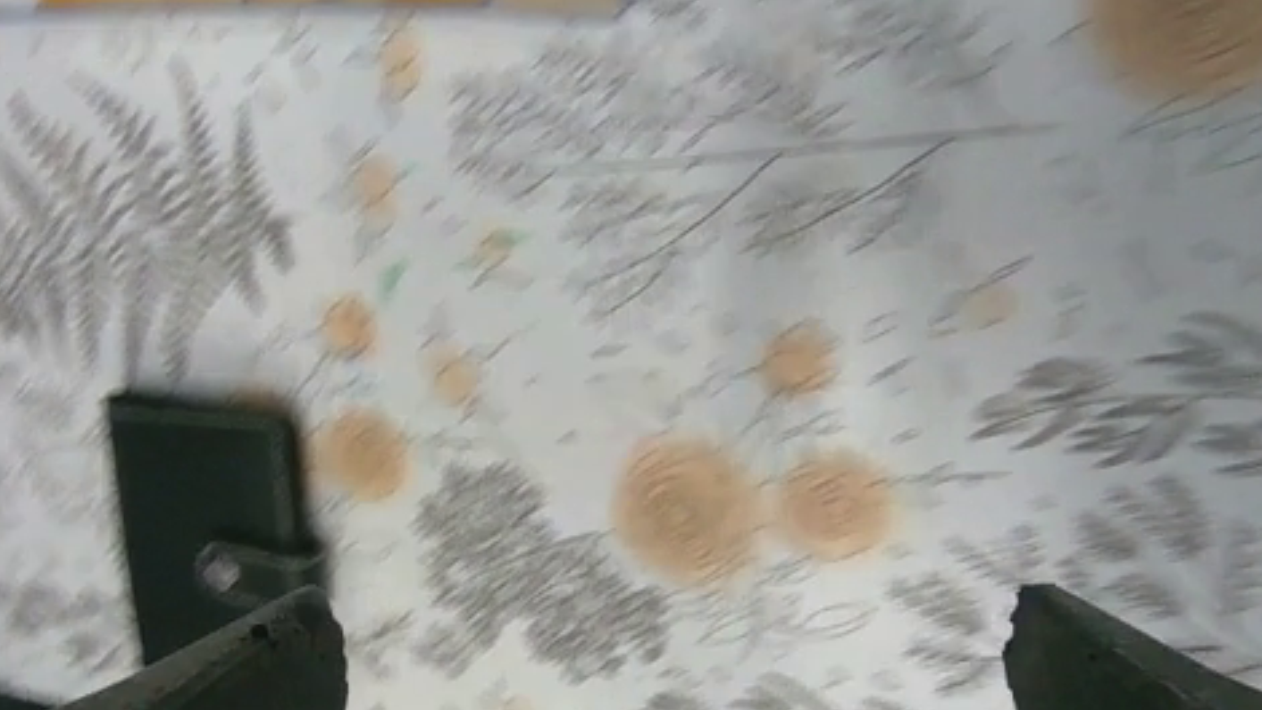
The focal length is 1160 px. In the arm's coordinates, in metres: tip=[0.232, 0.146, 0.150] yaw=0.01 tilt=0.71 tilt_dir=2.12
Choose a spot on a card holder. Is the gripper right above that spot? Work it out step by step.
Card holder: at (223, 550)
Going straight down, the gripper lands at: (928, 391)
Gap right in the picture ~ -0.215 m
Gap up in the picture ~ -0.065 m
Picture right, in the arm's axes = (cos(yaw), sin(yaw)) = (cos(0.01), sin(0.01)) = (1.000, 0.010)
Picture up, in the arm's axes = (-sin(yaw), cos(yaw)) = (-0.010, 1.000)
Move = gap right * picture right + gap up * picture up = -0.215 * (1.000, 0.010) + (-0.065) * (-0.010, 1.000) = (-0.214, -0.067) m
Goal = tip + move = (0.232, 0.146) + (-0.214, -0.067) = (0.018, 0.079) m
Length of the move = sqrt((-0.214)**2 + (-0.067)**2) = 0.224 m
Lined up (within 0.02 m)? 0.224 >= 0.02, so no
